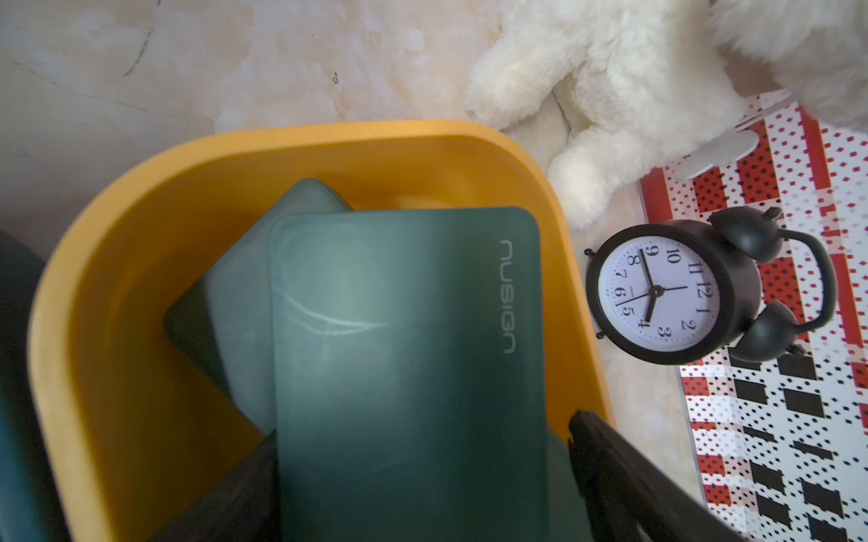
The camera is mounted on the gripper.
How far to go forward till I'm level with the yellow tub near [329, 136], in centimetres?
4.1 cm.
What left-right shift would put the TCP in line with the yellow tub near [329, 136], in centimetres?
Left: 3.5 cm.
